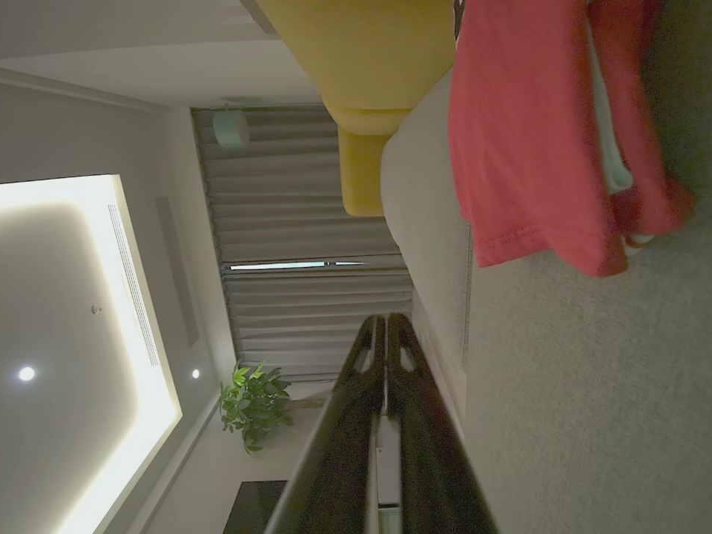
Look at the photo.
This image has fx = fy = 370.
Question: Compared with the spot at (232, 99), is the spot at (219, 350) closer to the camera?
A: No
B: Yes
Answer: A: No

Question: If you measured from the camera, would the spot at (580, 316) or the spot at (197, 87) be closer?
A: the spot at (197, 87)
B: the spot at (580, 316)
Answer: B: the spot at (580, 316)

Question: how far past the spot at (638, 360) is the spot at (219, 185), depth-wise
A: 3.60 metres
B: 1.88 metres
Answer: A: 3.60 metres

